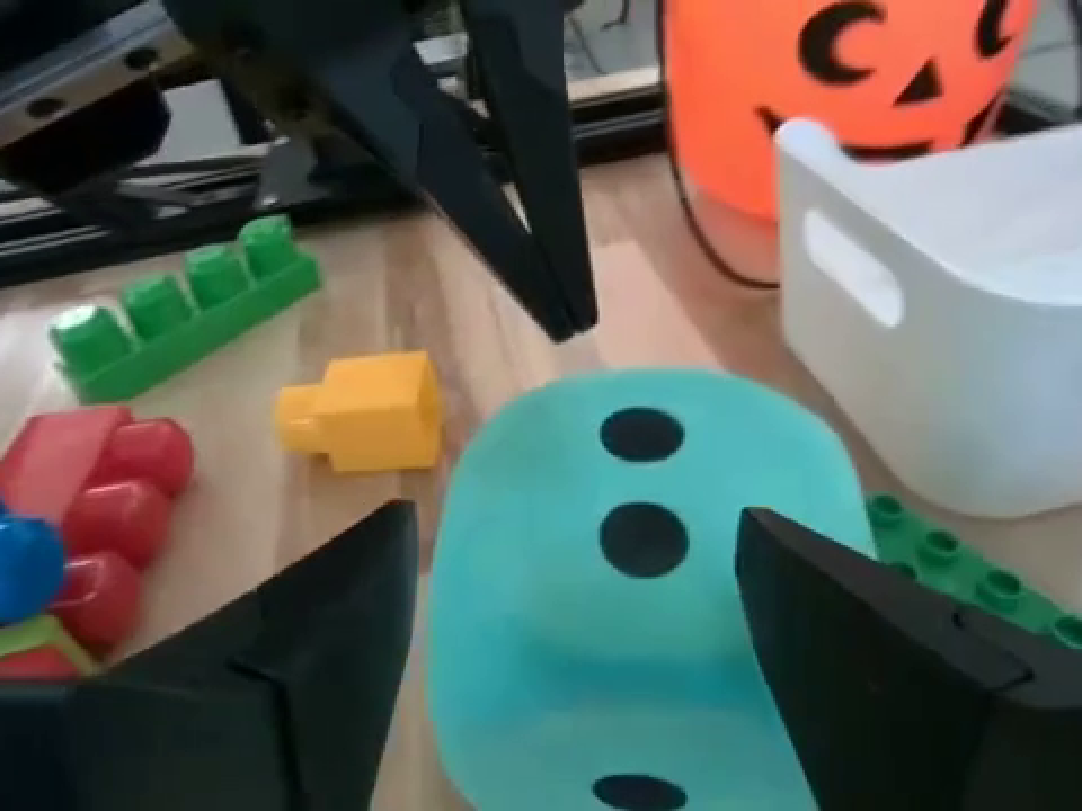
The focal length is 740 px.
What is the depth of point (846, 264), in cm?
23.4
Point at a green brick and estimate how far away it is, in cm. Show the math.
Location: (185, 316)
Opposite edges: (62, 373), (305, 254)
Size in pixels = √((305 - 62)² + (373 - 254)²) = 271 px
Actual size ≈ 12.4 cm
Distance from the camera = focal length × actual size / size in pixels = 740 × 12.4 / 271 = 33.9 cm
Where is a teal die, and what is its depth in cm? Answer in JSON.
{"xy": [602, 706], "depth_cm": 11.6}
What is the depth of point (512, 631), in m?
0.123
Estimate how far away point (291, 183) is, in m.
0.442
